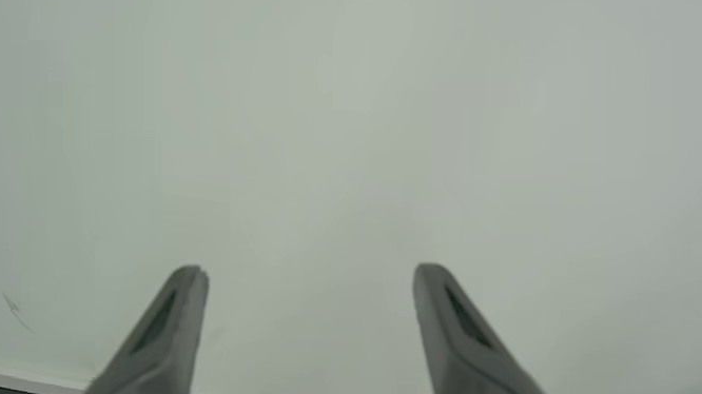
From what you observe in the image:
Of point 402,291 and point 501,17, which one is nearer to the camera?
point 501,17

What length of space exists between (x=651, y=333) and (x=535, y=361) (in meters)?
0.15

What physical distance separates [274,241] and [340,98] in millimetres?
181

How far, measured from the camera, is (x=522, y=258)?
0.63m

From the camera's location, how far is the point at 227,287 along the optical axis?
0.62 m

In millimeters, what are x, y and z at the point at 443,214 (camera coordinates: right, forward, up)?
(104, 599, -21)

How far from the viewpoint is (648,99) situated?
1.856 ft

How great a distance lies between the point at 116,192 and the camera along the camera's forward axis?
22.25 inches

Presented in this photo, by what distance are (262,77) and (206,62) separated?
0.195ft

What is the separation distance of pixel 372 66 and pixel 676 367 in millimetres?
568

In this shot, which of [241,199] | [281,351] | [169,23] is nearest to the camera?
[169,23]

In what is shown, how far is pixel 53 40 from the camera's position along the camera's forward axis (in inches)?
19.82

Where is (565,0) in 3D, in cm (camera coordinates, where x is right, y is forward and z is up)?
(20.4, 52.6, 18.7)

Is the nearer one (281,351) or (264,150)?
(264,150)

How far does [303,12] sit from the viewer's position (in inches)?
20.19

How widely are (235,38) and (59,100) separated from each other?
20.1cm

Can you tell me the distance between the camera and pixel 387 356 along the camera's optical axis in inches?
26.37

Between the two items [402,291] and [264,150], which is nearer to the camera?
[264,150]

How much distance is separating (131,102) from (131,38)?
65mm

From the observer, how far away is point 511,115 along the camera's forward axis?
56.3 cm

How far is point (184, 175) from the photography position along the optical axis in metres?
0.56

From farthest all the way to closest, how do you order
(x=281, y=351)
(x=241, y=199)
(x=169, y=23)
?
(x=281, y=351), (x=241, y=199), (x=169, y=23)

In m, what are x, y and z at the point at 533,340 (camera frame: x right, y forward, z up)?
(0.234, 0.672, -0.186)
